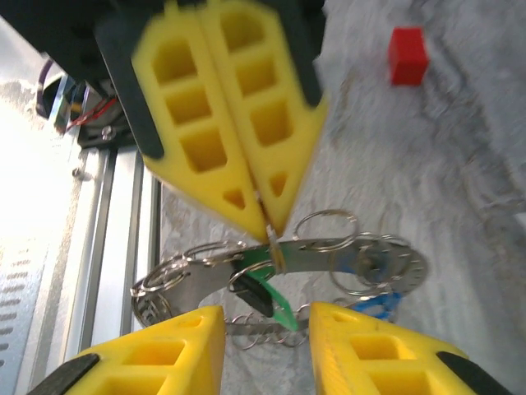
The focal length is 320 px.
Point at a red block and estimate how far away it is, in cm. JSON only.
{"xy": [408, 55], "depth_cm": 31.8}
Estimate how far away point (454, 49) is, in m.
0.362
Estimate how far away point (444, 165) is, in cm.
28.1
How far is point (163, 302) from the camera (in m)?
0.124
